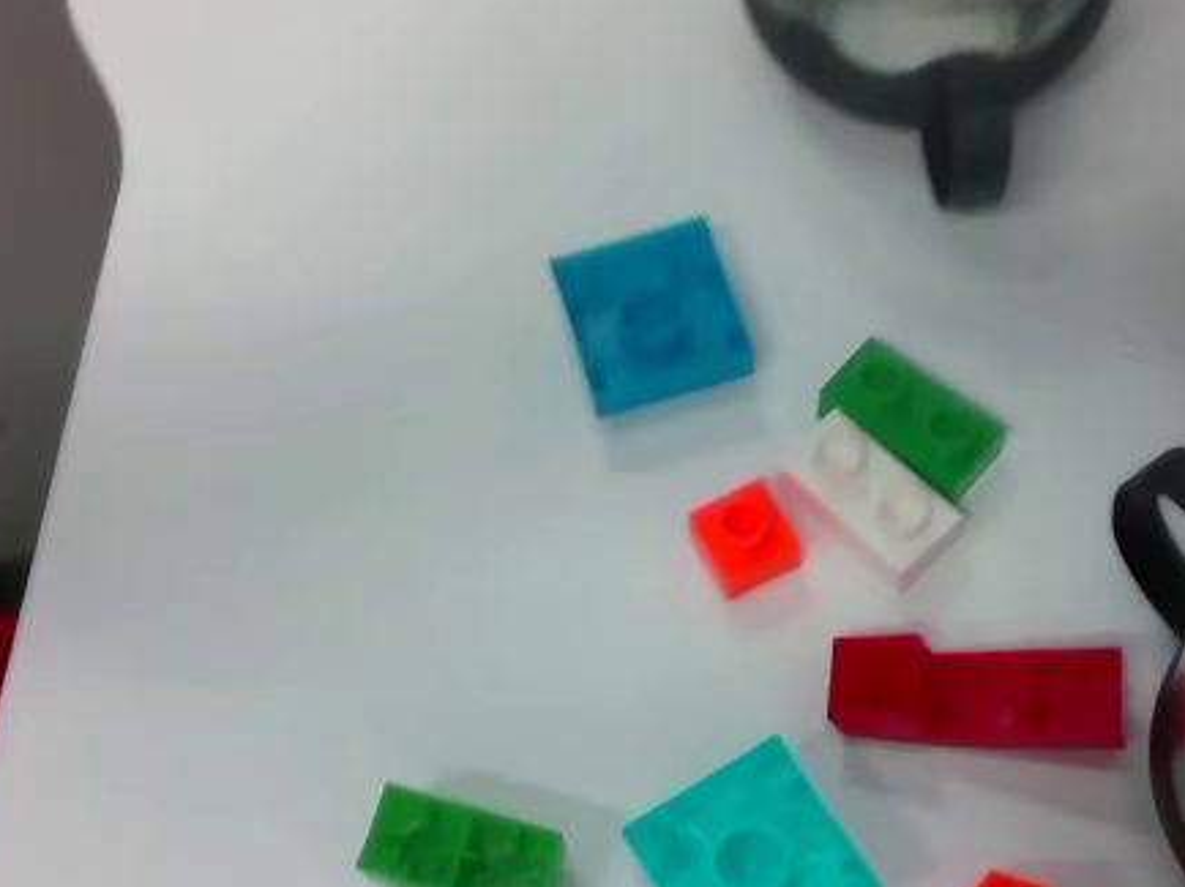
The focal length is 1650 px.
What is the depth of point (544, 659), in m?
0.294
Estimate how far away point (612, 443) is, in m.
0.310
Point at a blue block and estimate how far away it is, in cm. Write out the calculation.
Position in the image: (653, 312)
Edge pixels: (576, 341), (735, 292)
Span in pixels = √((735 - 576)² + (341 - 292)²) = 166 px
Actual span ≈ 3.1 cm
Distance = focal length · actual span / span in pixels = 1650 · 3.1 / 166 = 30.8 cm
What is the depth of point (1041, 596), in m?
0.292
